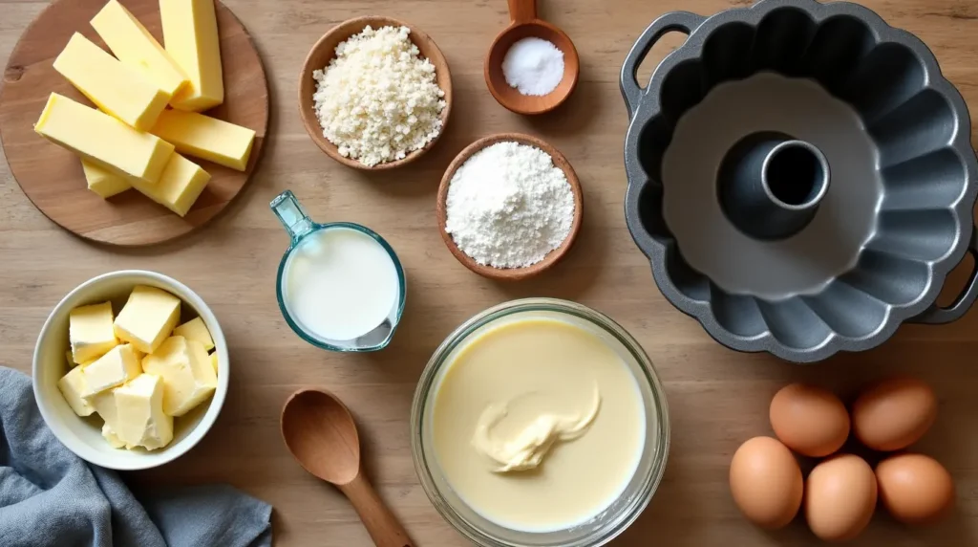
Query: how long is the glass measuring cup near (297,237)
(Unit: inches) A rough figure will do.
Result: Roughly 4 in
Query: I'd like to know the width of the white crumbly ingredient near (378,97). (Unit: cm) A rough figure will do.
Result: Roughly 8 cm
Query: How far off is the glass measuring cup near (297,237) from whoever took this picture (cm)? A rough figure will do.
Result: Roughly 72 cm
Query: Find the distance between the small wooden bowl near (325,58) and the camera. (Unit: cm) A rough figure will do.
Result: Roughly 75 cm
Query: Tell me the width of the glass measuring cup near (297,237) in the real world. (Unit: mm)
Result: Roughly 78 mm
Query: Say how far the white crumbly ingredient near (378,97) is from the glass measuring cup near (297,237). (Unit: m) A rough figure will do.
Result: Roughly 0.10 m
